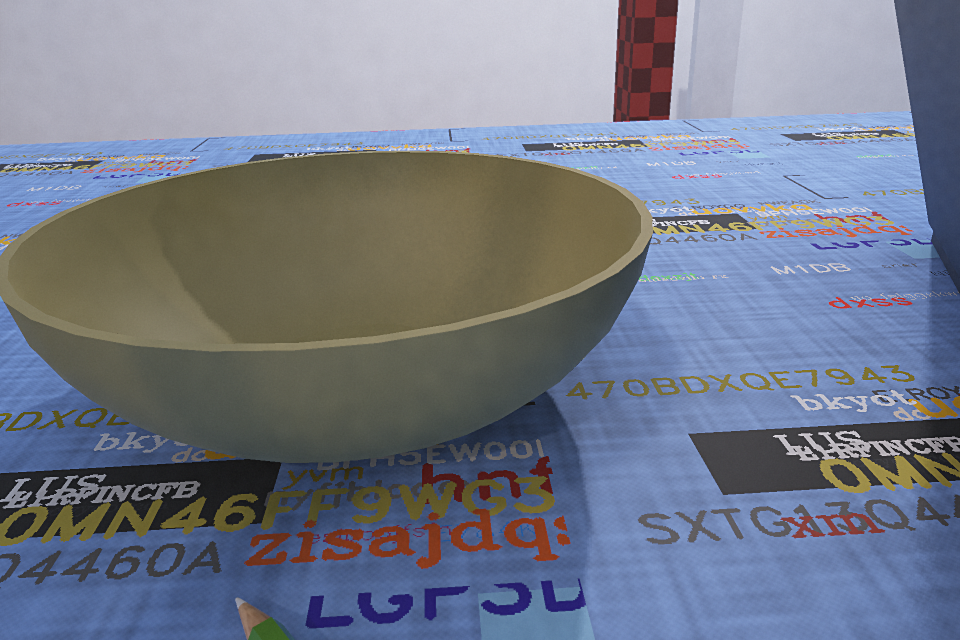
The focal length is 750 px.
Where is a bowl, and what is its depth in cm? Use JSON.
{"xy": [329, 283], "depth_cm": 27.8}
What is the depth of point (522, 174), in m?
0.269
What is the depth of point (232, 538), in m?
0.169
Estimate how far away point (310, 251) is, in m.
0.283
